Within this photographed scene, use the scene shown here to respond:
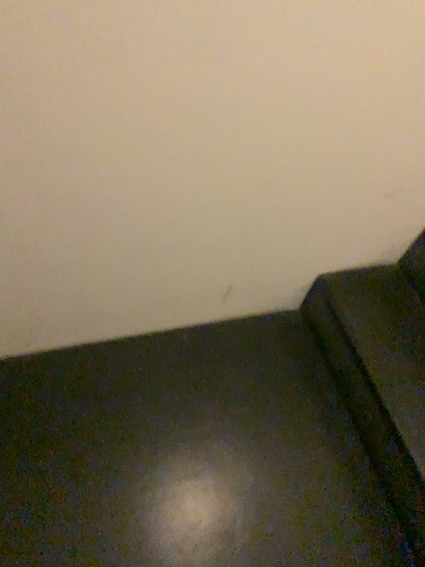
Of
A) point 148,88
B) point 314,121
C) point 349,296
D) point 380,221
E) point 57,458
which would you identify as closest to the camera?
point 148,88

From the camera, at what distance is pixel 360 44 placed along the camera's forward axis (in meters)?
0.74

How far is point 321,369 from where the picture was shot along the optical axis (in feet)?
4.46

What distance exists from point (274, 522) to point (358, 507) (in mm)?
217

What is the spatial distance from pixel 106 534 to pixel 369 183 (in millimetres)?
976

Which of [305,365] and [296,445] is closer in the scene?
[296,445]

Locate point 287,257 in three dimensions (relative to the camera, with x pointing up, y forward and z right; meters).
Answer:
(0.05, 1.21, 0.20)

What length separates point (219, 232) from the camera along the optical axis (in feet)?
3.45

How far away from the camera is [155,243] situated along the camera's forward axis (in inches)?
40.1

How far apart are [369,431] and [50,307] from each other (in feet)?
2.77

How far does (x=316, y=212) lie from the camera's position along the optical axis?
3.59ft

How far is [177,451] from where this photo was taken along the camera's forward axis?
1154mm

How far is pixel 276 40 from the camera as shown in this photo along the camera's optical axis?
70 cm

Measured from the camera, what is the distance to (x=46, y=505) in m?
1.04

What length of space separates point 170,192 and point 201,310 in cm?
48

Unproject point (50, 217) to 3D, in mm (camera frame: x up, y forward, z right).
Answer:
(113, 866, -299)

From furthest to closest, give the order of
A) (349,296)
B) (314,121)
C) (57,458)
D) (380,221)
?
(349,296)
(380,221)
(57,458)
(314,121)

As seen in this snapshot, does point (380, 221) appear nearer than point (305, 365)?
Yes

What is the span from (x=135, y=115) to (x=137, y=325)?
68 centimetres

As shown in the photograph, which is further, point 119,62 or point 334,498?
point 334,498

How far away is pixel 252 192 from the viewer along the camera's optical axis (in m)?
0.97

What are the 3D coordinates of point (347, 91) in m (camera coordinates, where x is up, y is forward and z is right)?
(0.33, 0.82, 0.24)

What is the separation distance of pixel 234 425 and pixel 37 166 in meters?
0.80
